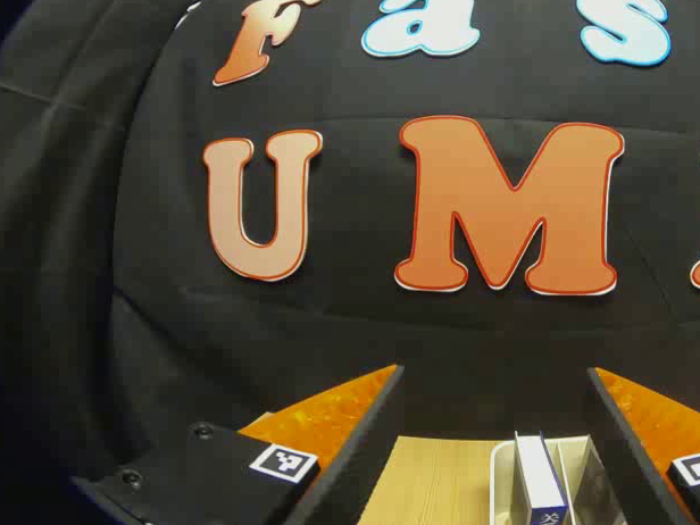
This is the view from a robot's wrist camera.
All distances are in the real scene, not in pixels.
Measure how far the point at x=306, y=226 and the point at x=435, y=119 are from each other. No need to be exact.
Answer:
307 millimeters
distance camera the point at x=338, y=111
No need to be exact.
Answer:
609 millimeters
What's the distance to the point at x=622, y=309 from the camera position? No need to be exact.
Answer:
469 millimeters
Let me check the distance from the point at x=206, y=63 to the point at x=622, y=309. No need to be exact.
Answer:
1099 millimeters
How far does the point at x=206, y=63 lie from the point of view of this shot? No need to be exact.
Answer:
750 millimeters
Depth of the point at x=464, y=207 from the viewer? No need to be exact.
Answer:
535 millimeters
